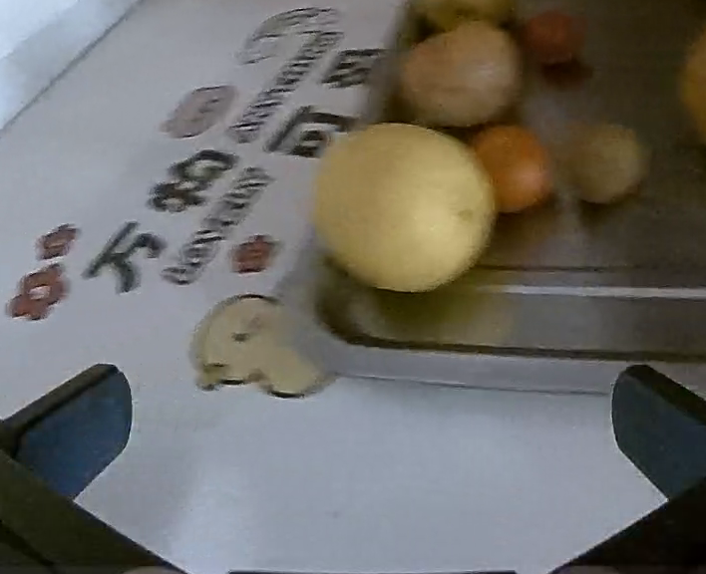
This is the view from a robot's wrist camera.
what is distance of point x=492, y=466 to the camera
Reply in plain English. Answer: 219 mm.
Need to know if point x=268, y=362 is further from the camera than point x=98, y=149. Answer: No.
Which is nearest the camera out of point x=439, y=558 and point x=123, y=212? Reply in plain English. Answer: Point x=439, y=558 is closer to the camera.
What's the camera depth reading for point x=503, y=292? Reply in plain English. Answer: The camera is 253 mm from point x=503, y=292.
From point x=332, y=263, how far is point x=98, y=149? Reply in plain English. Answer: It's about 175 mm.
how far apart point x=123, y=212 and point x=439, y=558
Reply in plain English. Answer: That's roughly 216 mm.
